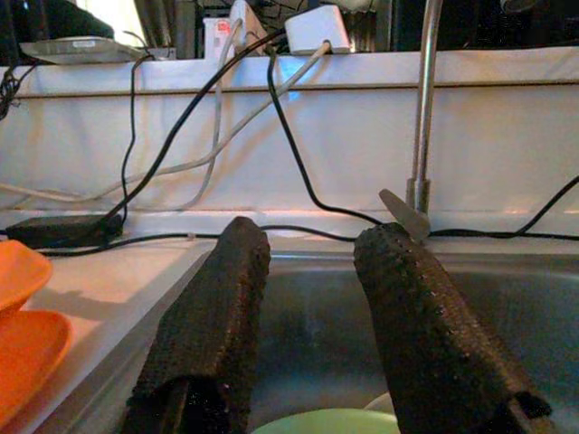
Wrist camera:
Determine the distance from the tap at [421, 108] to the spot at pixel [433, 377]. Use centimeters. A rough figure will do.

approx. 40 cm

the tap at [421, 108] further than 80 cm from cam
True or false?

false

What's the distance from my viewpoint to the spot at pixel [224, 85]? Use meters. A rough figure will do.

approx. 0.47 m

